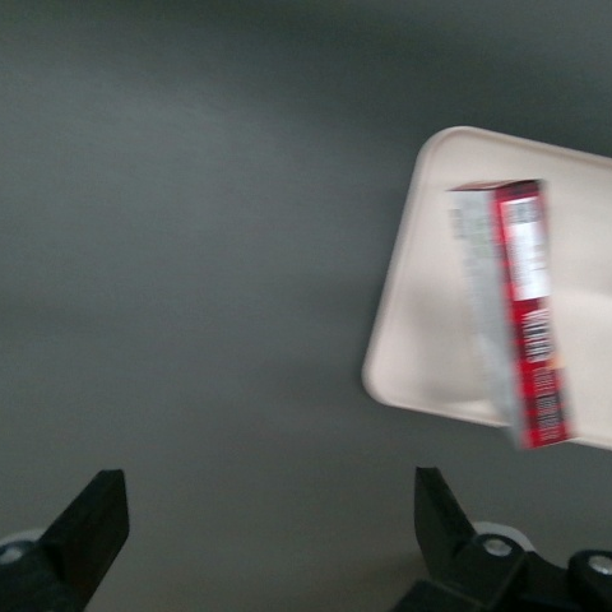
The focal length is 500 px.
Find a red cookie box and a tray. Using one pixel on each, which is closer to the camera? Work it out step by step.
Red cookie box: pixel (529, 313), depth ≈ 32.7 cm
Tray: pixel (421, 351), depth ≈ 48.3 cm
Compare the depths: 32.7 < 48.3
Closer: red cookie box
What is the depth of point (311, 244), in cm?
45.9
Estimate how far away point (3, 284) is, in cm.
47.0
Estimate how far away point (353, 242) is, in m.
0.458
